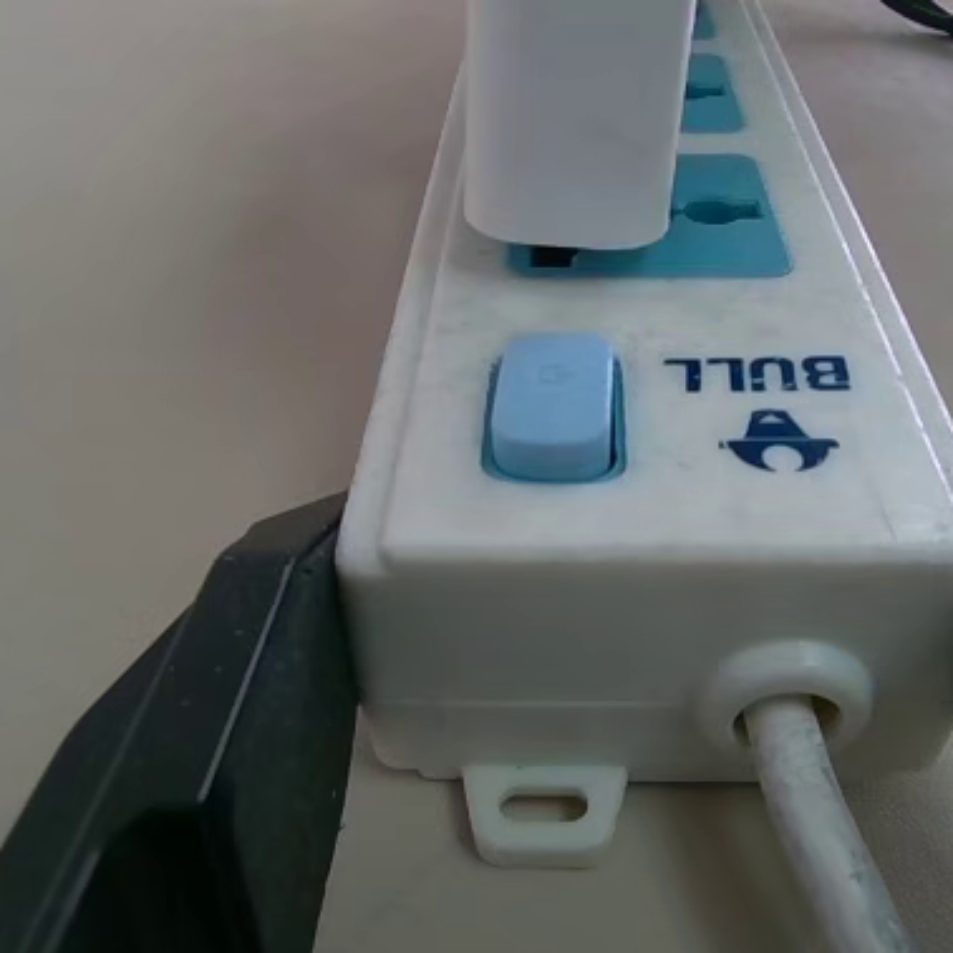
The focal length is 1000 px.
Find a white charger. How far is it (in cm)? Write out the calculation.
Pixel: (593, 16)
Edge pixels: (467, 39), (689, 45)
Size in the image = √((689 - 467)² + (45 - 39)²) = 222 px
Physical size ≈ 2.1 cm
Distance = focal length · physical size / size in the image = 1000 · 2.1 / 222 = 9.5 cm
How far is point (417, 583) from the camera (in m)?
0.083
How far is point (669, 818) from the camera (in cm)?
10.3
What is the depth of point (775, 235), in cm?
12.1
